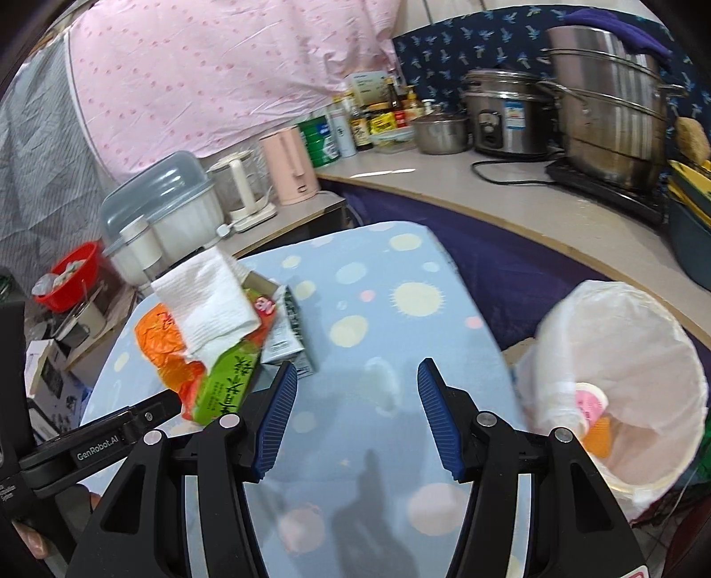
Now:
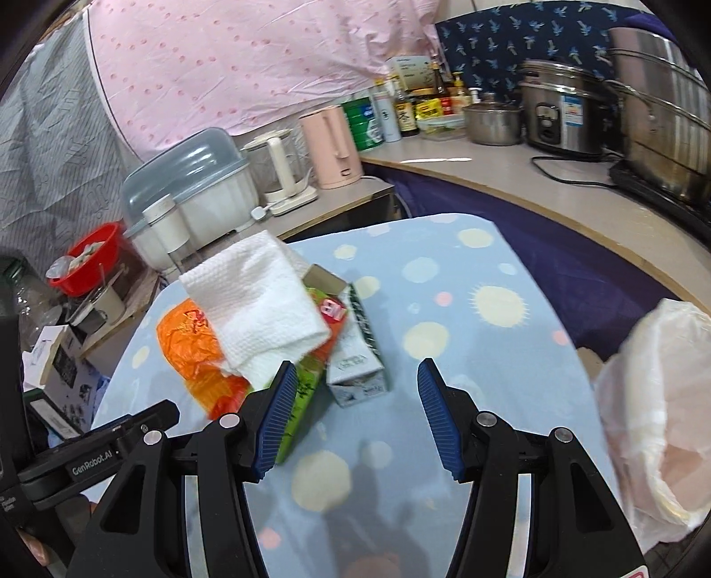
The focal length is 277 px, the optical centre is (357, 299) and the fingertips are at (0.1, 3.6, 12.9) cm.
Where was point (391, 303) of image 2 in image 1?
[324, 302]
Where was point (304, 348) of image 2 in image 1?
[241, 334]
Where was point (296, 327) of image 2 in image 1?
[234, 317]
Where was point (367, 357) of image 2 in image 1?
[292, 341]
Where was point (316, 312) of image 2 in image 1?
[249, 306]
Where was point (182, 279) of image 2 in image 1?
[153, 285]
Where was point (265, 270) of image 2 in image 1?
[214, 277]
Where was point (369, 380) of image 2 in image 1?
[295, 360]
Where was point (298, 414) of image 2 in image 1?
[242, 388]
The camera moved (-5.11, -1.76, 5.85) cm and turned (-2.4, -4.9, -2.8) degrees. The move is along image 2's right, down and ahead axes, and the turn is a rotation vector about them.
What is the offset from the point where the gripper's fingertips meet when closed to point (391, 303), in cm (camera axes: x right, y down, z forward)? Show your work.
Match in image 1: (324, 302)
Lens distortion: small
Corrected for the turn = (324, 302) rotated by (2.4, 4.9, 2.8) degrees = (348, 289)
Parallax in x = 348 − 391 = -43 px
Pixels from centre = 348 − 357 = -9 px
Depth = (focal length × move right − pixels from centre × move ahead) / parallax = (277 × (-5.11) − (-9) × 5.85) / (-43) = (-1415.47 − (-52.65)) / (-43) = -1362.82 / (-43) = 31.7 cm
Right of the camera = (x − centre x) × depth / focal length = (391 − 357) × 31.7 / 277 = 3.9 cm
Down from the camera = (y − centre y) × depth / focal length = (303 − 299) × 31.7 / 277 = 0.5 cm
From the fingertips = (right, down, depth) − fingertips = (3.9, 0.5, 31.7) − (0.1, 3.6, 12.9) = (3.8, -3.1, 18.8) cm
Would closing now pinch that exact spot? no
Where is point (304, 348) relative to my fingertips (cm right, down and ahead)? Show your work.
Match in image 1: (241, 334)
Lens distortion: too large to triangulate
Estimated depth ≈ 19.2 cm
Right of the camera ≈ -3.8 cm
Down from the camera ≈ 3.5 cm
From the fingertips = (right, down, depth) − fingertips = (-3.8, 3.5, 19.2) − (0.1, 3.6, 12.9) = (-3.9, -0.1, 6.3) cm
Would closing now pinch that exact spot? no
